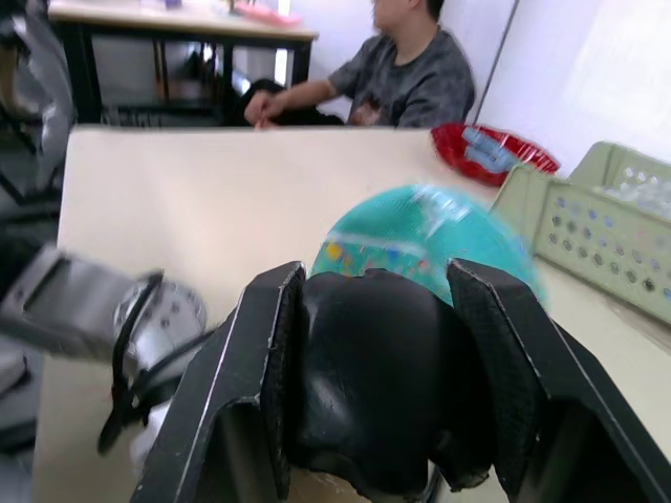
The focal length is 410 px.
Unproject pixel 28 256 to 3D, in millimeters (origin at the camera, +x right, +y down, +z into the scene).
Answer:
(-190, 5, 252)

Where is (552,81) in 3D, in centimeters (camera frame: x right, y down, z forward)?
(43.0, -33.1, 80.6)

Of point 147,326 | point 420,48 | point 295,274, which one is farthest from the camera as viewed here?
point 420,48

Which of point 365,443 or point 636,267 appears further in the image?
point 636,267

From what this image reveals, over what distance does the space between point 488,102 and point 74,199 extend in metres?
0.853

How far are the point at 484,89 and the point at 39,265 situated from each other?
3.191 ft

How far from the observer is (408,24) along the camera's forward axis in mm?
1105

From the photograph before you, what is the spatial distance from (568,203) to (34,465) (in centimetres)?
54.3

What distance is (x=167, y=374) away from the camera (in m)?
0.232

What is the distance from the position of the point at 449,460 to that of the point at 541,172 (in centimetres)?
48.6

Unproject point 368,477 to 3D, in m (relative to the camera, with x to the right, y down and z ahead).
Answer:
(0.005, 0.034, 0.061)

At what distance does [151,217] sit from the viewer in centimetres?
49.0

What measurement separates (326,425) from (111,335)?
0.245m

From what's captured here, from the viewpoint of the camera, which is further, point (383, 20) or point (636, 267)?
point (383, 20)

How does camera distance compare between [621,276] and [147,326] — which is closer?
[147,326]

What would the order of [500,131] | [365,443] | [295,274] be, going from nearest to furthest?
[365,443] → [295,274] → [500,131]

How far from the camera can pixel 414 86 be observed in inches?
42.23

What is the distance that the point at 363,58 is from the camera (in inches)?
50.41

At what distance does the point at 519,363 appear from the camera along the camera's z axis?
61 millimetres

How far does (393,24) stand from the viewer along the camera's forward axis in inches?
44.22

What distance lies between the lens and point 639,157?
0.604 m

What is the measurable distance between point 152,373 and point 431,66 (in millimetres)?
1048

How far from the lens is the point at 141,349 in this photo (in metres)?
0.249
